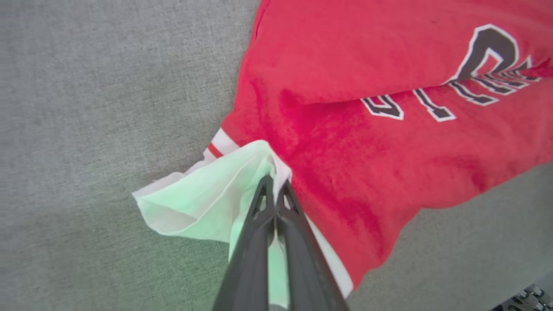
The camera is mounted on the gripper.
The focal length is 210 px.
How far off is the surface at (179, 103) from whoever took this picture?
Answer: 12.3cm.
How far off is the surface at (132, 251) from whoever took this picture?
Answer: 11.3cm.
How far off is the surface at (298, 233) from whoever took this picture?
Answer: 6.8cm.
How far off is the surface at (424, 258) from whoever took this picture?
Answer: 14.5cm.
How far off is the surface at (136, 262) from whoever took this picture?
Answer: 11.3cm.
How far off is the surface at (389, 91) from whoever took this picture?
Answer: 12.0cm.
